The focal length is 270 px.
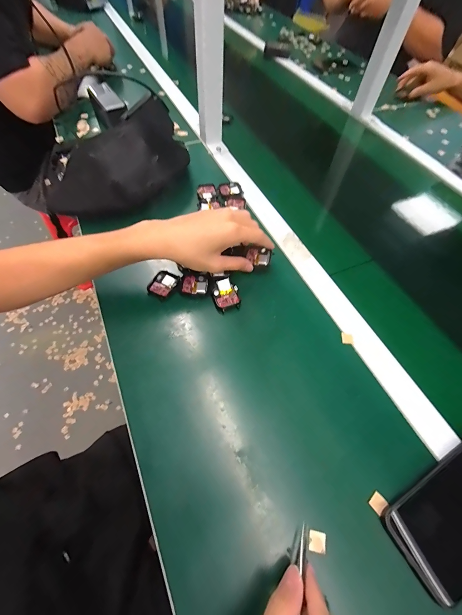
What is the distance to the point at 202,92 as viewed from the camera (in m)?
0.527

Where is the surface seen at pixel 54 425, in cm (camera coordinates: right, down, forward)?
(-62.8, 42.1, 95.1)

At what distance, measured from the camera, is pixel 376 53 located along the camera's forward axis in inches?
24.52

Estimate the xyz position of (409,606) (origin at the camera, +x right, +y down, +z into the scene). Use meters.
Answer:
(0.162, 0.273, 0.243)

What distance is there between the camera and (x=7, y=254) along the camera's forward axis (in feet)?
1.038

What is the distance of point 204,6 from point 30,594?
2.826ft

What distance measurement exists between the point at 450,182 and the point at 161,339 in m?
0.717

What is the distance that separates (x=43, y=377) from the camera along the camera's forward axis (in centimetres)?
103.7

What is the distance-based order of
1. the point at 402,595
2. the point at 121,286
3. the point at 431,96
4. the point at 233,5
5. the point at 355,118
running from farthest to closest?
the point at 233,5 > the point at 431,96 > the point at 355,118 > the point at 121,286 > the point at 402,595

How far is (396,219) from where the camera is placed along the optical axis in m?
1.345

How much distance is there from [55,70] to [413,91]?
3.131 feet

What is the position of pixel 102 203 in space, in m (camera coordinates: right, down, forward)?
(-0.213, -0.174, 0.443)

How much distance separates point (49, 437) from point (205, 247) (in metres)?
0.987

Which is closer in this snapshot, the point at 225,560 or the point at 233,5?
the point at 225,560

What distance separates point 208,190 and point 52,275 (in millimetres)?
316

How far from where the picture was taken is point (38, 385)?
1.019 m

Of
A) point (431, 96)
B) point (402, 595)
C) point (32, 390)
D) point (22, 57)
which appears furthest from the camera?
point (32, 390)

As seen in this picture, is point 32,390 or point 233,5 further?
point 233,5

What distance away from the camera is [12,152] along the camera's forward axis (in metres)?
0.764

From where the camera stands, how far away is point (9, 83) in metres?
0.563

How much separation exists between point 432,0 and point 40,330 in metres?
1.884

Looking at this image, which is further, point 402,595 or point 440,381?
point 440,381

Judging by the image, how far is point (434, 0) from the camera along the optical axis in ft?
2.938
